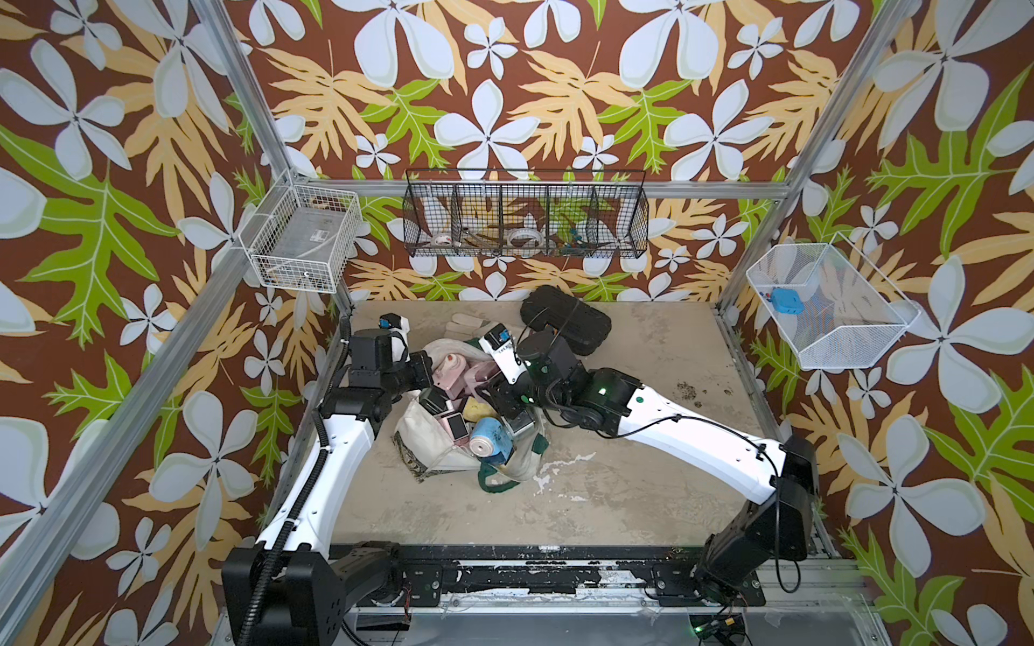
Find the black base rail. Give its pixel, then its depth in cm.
(420, 577), 76.3 cm
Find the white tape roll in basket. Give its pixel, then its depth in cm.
(534, 236), 99.6 cm
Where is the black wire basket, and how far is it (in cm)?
(456, 212), 98.5 cm
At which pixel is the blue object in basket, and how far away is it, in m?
(787, 301), 0.876 m
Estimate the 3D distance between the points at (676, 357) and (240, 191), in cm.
111.0
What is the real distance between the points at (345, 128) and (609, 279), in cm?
78.7
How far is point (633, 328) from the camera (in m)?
1.18
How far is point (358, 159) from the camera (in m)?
0.91
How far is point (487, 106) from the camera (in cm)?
82.1
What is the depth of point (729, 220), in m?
1.04
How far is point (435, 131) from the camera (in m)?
0.86
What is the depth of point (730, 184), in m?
0.97
